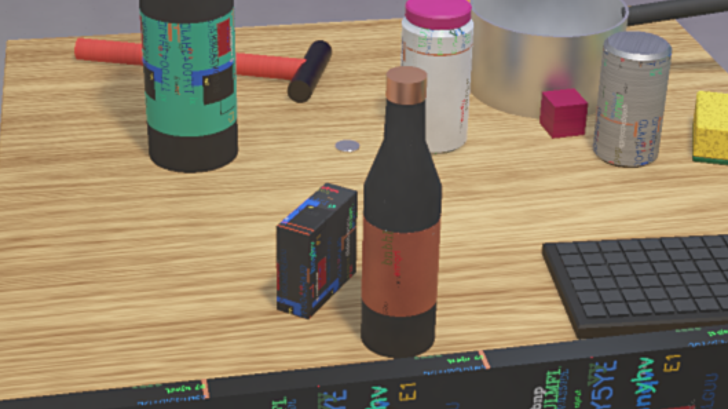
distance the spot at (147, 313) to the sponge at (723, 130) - 2.0 feet.
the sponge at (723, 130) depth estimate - 4.5 feet.
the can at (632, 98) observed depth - 4.4 feet.
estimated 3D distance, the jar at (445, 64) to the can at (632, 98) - 0.6 feet.
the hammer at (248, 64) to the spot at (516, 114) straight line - 1.0 feet.
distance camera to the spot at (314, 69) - 5.0 feet.
